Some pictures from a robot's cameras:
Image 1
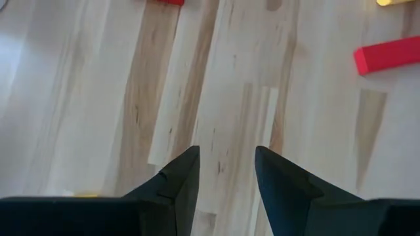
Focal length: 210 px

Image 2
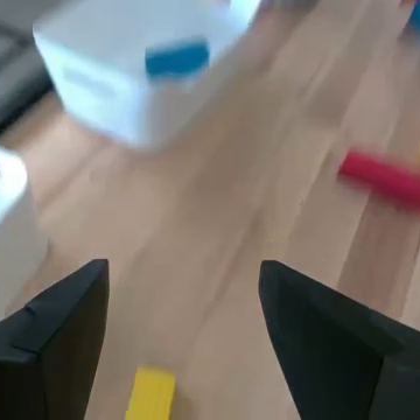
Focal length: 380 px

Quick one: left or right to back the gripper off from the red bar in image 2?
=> left
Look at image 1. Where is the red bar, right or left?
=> right
